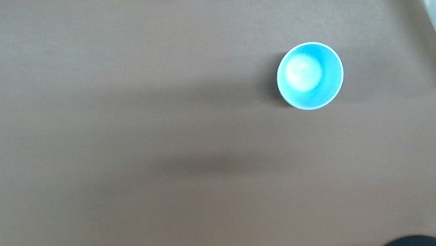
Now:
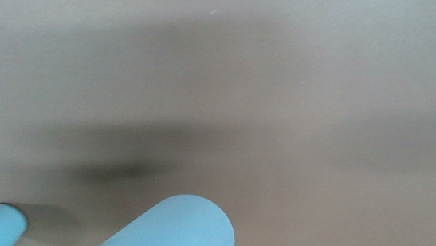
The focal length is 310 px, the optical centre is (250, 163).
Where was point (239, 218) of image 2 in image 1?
[104, 202]
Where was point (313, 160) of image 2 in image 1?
[149, 151]
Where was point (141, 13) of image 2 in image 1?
[7, 43]
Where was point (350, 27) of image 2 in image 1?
[152, 48]
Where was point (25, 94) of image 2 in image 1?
out of view
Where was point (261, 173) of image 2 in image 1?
[113, 163]
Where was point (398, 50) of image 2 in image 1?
[190, 63]
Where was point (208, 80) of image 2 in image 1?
[62, 90]
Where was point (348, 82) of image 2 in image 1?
[160, 88]
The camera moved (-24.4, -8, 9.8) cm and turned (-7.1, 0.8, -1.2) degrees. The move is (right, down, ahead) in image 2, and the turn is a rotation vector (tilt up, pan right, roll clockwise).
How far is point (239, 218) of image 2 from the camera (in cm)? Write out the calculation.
Match in image 1: (104, 202)
Lens distortion: small
With the camera's turn undone = (104, 202) rotated by (7.1, -0.8, 1.2) degrees = (99, 160)
Disparity in x = 99 - 239 = -140 px
Pixels from centre = 99 - 250 = -151 px
Depth = (focal length × move right - pixels from centre × move ahead) / disparity = (310 × (-24.4) - (-151) × 9.8) / (-140) = (-7564 - (-1479.8)) / (-140) = -6084.2 / (-140) = 43.5 cm
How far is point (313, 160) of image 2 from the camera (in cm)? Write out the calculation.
Match in image 1: (149, 151)
Lens distortion: small
With the camera's turn undone = (149, 151) rotated by (7.1, -0.8, 1.2) degrees = (144, 110)
Disparity in x = 144 - 313 = -169 px
Pixels from centre = 144 - 250 = -106 px
Depth = (focal length × move right - pixels from centre × move ahead) / disparity = (310 × (-24.4) - (-106) × 9.8) / (-169) = (-7564 - (-1038.8)) / (-169) = -6525.2 / (-169) = 38.6 cm
